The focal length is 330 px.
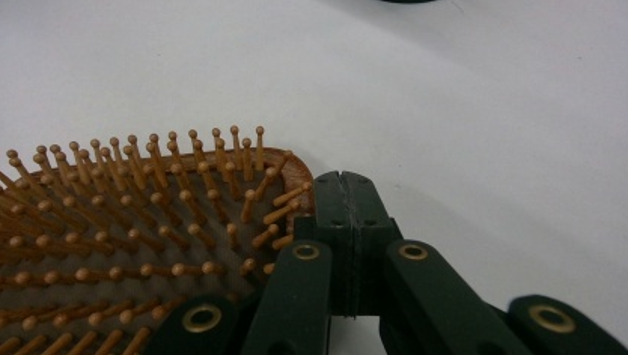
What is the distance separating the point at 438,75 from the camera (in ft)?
0.514

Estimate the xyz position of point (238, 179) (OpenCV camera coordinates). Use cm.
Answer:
(-2.6, 0.1, 11.4)

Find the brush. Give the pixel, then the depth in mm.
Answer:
(130, 247), 97 mm

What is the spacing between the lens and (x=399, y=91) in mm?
154

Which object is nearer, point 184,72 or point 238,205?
point 238,205

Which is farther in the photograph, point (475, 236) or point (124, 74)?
point (124, 74)

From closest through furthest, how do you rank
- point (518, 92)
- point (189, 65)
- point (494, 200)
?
point (494, 200) < point (518, 92) < point (189, 65)

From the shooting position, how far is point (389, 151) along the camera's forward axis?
0.140 m

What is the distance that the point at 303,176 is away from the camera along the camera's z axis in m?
0.110

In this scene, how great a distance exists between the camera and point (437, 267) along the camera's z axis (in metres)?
0.064

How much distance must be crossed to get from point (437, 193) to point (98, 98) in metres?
0.169

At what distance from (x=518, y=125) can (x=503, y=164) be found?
22mm

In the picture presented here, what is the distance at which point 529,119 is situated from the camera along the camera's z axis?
143mm

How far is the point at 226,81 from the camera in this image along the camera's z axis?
6.45 inches

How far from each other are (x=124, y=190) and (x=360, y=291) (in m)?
0.081

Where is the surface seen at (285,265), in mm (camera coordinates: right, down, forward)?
(-6, 17, 65)

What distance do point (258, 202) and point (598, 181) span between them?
0.433 ft

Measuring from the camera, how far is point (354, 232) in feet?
0.251
